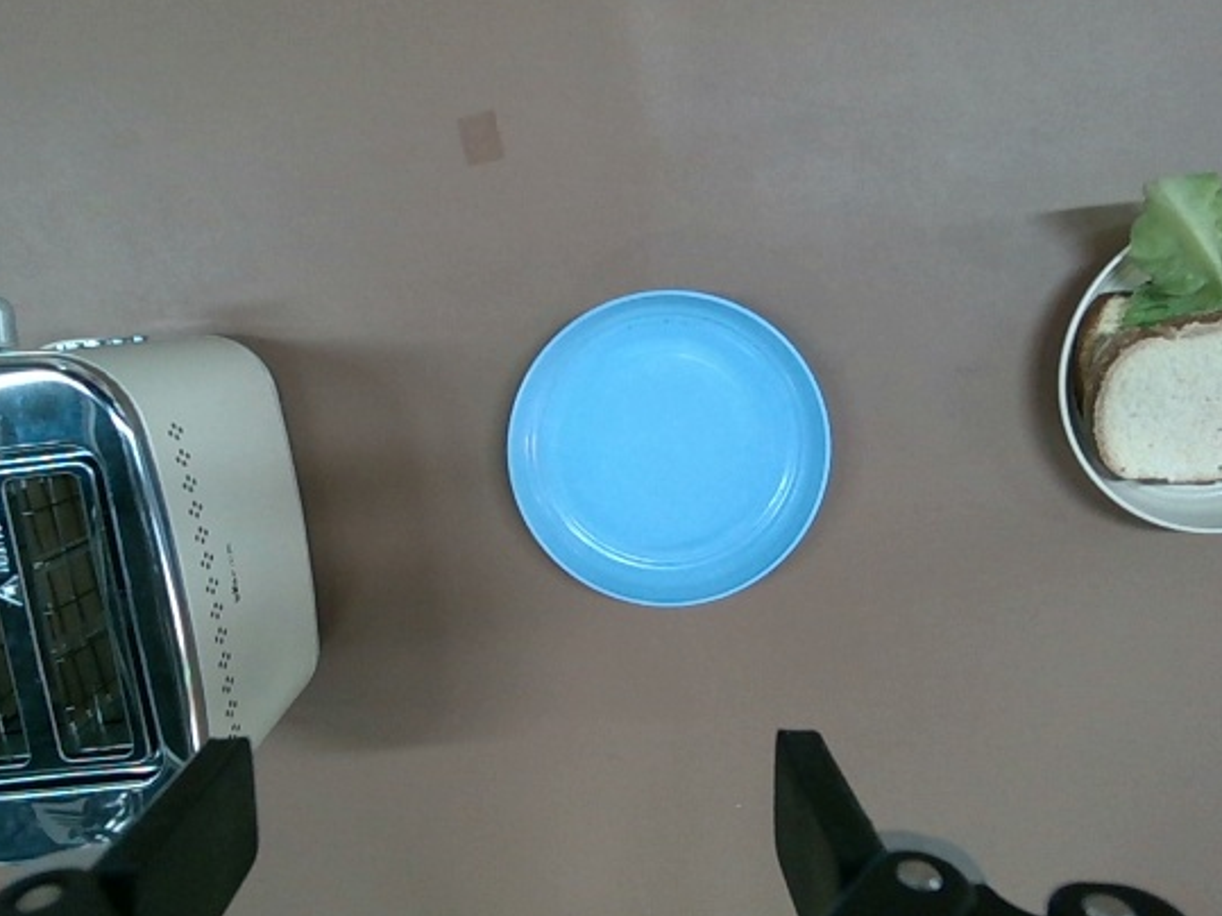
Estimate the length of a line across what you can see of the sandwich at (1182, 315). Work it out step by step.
Physical span: about 18.3 cm
Endpoints: (1182, 175), (1182, 481)
Apparent span = 481 - 175 = 306 px
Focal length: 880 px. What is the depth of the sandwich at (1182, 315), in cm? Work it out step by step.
Depth = focal length * physical span / apparent span = 880 * 18.3 / 306 = 52.6 cm
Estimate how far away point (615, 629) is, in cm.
58.8
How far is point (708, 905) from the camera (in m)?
0.616
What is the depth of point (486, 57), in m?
0.537
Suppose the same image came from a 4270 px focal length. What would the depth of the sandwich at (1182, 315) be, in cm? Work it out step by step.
Depth = focal length * physical span / apparent span = 4270 * 18.3 / 306 = 255.4 cm
